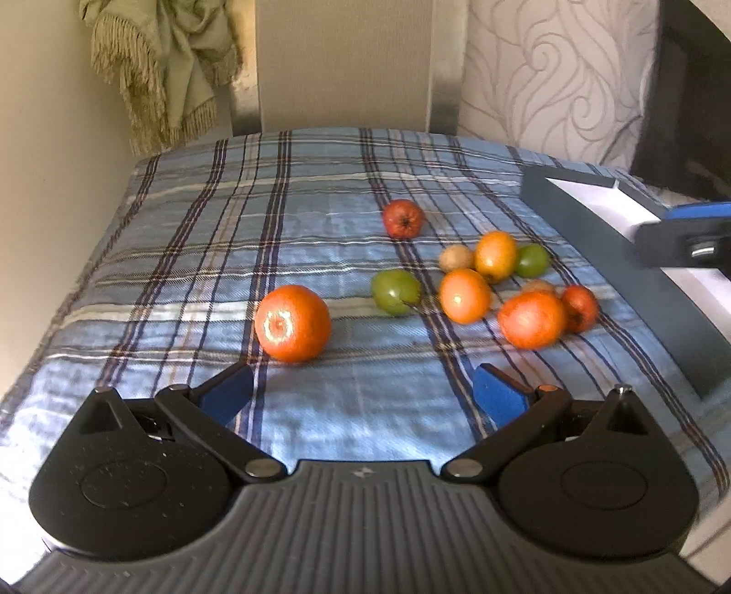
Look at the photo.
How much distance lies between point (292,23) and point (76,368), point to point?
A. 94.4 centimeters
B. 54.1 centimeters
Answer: B.
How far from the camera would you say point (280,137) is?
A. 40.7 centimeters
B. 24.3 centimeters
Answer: A.
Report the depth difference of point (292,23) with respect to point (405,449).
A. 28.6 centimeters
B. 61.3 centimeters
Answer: A.
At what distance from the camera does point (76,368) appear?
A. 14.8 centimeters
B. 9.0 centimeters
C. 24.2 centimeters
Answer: A.
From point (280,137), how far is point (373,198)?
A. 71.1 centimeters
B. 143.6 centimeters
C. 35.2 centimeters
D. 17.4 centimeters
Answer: D.
